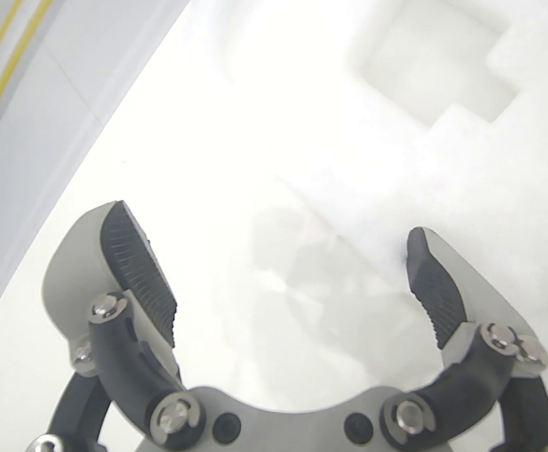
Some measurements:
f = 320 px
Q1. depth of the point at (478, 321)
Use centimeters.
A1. 7.8

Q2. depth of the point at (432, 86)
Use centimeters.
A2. 12.4

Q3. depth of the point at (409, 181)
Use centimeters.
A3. 12.8

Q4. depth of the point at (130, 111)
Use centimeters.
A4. 22.1

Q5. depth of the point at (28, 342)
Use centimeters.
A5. 27.7

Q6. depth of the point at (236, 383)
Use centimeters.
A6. 19.2

